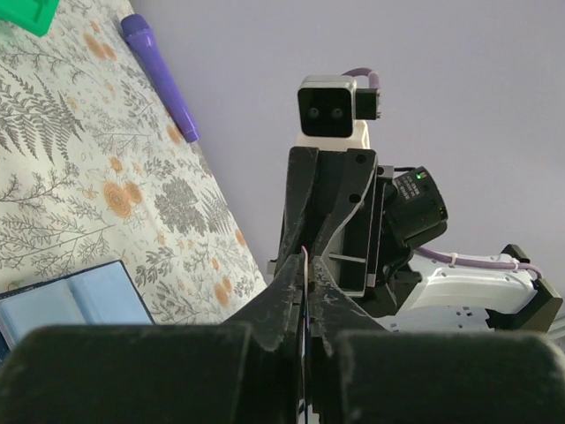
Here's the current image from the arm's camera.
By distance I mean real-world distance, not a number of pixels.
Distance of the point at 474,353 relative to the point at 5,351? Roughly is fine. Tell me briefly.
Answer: Somewhere around 292 mm.
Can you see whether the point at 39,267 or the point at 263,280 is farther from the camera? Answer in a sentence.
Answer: The point at 263,280 is farther.
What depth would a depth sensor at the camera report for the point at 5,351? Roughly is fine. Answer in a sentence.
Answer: It's roughly 244 mm from the lens.
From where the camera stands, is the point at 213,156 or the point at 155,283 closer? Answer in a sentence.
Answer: I'd say the point at 155,283.
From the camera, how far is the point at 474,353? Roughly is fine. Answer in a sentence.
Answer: It's about 31 mm away.
